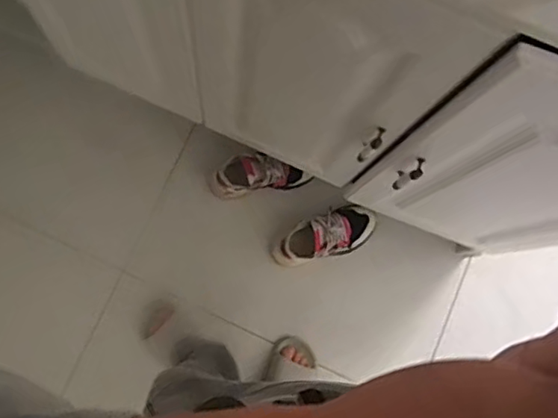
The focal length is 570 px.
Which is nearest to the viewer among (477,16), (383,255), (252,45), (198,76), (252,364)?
(477,16)

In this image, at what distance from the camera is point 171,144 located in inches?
69.84

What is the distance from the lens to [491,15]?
52.6 cm

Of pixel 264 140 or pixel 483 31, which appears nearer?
pixel 483 31

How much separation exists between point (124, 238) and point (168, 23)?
3.347 feet

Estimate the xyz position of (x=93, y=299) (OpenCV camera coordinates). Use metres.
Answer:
(-0.559, 0.273, 1.691)

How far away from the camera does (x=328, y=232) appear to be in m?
1.368

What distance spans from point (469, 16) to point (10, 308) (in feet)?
4.817

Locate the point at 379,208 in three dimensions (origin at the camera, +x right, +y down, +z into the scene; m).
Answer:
(0.213, -0.002, 1.260)

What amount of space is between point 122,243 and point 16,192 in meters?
0.349

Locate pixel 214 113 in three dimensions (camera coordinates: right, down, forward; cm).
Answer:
(-13.5, -19.7, 116.9)

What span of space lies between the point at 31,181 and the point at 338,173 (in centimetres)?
92.2

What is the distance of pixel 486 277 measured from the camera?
144.0cm

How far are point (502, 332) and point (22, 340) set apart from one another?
4.197 ft

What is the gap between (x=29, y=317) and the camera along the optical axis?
159.8cm

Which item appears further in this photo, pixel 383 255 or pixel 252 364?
pixel 383 255

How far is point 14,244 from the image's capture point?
1.580m

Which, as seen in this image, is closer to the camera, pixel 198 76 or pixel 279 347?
pixel 198 76

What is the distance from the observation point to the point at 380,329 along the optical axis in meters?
1.551

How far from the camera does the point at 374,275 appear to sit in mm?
1528

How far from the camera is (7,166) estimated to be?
1560 mm

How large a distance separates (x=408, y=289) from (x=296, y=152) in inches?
21.70

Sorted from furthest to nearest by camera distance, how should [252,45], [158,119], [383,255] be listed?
[158,119] → [383,255] → [252,45]
